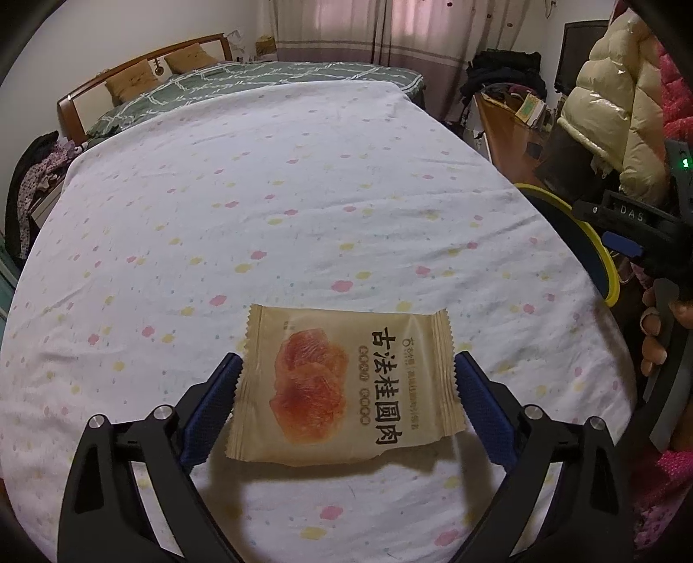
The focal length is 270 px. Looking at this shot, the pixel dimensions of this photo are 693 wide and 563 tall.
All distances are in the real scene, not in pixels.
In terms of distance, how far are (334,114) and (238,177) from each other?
7.34 inches

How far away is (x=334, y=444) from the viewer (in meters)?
0.092

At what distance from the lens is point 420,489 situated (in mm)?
89

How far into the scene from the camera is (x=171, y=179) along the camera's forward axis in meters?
0.215

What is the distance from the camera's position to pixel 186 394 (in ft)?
0.251

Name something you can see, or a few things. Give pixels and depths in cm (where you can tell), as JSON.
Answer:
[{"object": "bin", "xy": [602, 256]}, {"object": "spotted white sheet", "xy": [260, 217], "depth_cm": 18.1}, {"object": "tan snack packet", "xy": [342, 381], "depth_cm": 10.4}, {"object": "wooden headboard", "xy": [88, 104]}]

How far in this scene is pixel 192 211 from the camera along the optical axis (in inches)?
7.27

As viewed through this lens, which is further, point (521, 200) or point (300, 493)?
point (521, 200)

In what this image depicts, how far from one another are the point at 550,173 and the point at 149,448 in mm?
954

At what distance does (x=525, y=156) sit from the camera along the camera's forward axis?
0.747 meters

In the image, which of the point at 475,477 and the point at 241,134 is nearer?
the point at 475,477

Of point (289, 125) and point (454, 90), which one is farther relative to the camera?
point (454, 90)

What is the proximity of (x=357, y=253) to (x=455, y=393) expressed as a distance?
0.100m

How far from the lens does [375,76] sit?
1.319 metres

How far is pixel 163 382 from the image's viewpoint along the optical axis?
0.109 metres

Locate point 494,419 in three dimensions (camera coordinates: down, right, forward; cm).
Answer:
(4.4, 5.0, 7.0)

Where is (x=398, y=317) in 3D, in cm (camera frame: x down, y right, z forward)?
(1.5, 2.6, 12.3)

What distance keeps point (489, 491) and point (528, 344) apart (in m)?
0.089
